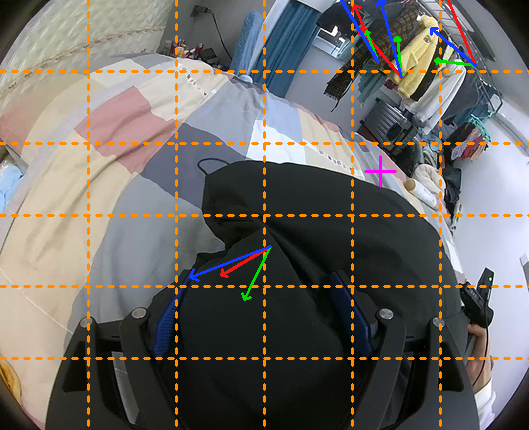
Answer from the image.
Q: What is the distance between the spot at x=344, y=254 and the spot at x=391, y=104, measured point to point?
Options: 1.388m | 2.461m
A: 2.461m
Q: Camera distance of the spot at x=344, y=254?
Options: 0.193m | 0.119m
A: 0.119m
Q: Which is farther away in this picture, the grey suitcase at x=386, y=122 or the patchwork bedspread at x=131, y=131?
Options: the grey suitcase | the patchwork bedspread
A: the grey suitcase
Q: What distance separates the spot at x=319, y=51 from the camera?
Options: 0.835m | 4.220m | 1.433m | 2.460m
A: 1.433m
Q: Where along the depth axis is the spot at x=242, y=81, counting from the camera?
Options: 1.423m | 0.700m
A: 0.700m
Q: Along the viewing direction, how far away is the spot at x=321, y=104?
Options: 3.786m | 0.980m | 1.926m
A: 1.926m
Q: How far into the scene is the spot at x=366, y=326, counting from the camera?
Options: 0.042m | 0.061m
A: 0.061m
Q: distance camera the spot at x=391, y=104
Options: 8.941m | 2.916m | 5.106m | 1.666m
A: 1.666m
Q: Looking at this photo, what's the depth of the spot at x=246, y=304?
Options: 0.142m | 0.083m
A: 0.083m
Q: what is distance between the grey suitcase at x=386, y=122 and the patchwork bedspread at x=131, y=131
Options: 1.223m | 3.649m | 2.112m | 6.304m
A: 2.112m
